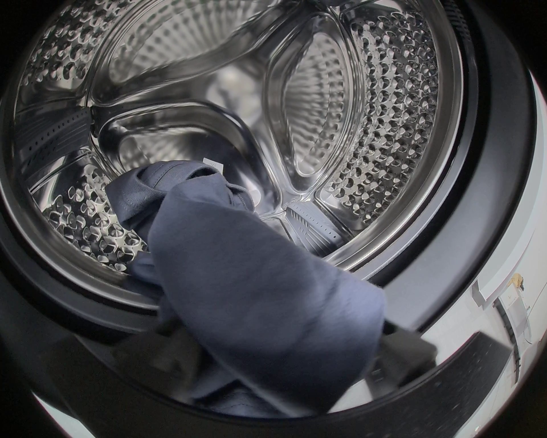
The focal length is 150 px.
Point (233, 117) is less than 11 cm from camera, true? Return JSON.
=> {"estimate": false}
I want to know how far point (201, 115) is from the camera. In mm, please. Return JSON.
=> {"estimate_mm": 183}
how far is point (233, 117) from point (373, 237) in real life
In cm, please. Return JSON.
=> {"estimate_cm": 24.5}
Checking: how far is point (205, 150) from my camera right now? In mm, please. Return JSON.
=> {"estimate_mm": 220}
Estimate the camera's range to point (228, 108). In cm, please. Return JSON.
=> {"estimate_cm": 18.7}
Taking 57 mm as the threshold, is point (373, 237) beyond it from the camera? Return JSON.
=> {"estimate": true}
